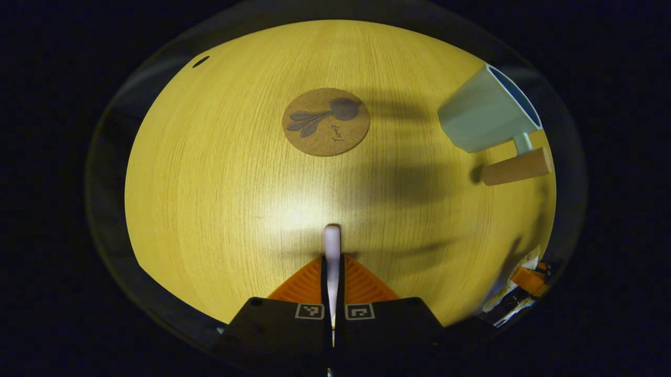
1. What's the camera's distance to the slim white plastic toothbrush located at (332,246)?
0.142 m
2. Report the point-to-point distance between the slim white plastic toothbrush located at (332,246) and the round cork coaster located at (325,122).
0.136 m
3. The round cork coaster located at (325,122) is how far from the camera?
0.155 m
